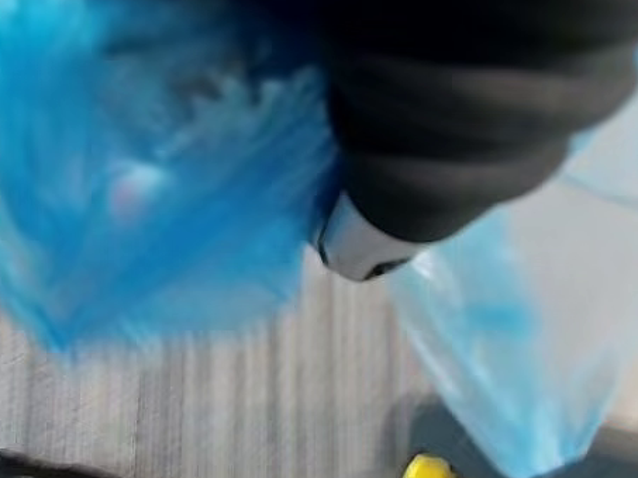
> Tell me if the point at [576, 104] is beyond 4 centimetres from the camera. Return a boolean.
true
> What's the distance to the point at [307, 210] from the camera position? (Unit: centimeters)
about 10.8 centimetres
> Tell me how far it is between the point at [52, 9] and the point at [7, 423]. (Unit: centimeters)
about 55.8 centimetres
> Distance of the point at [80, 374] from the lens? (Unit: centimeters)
about 50.4 centimetres
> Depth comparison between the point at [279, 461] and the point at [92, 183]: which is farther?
the point at [279, 461]
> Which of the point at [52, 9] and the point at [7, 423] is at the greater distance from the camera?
the point at [7, 423]
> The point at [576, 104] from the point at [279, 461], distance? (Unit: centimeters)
about 65.7 centimetres
